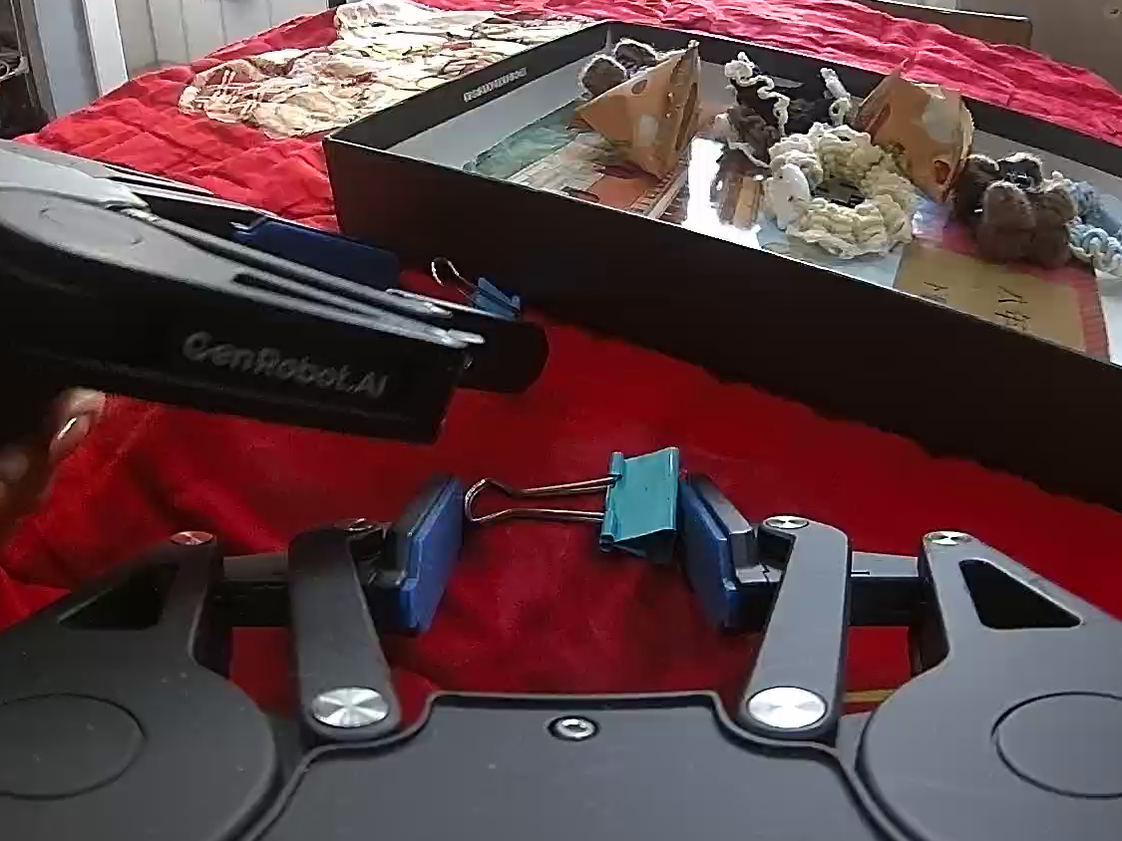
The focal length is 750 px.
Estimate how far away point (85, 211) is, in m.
0.108
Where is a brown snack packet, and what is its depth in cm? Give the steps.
Location: (650, 118)
Opposite edges: (634, 77), (681, 157)
Apparent span = √((681 − 634)² + (157 − 77)²) = 93 px
Actual span ≈ 3.8 cm
Distance from the camera = focal length × actual span / apparent span = 750 × 3.8 / 93 = 30.6 cm
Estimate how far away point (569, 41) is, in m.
0.374
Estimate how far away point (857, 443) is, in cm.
18.3
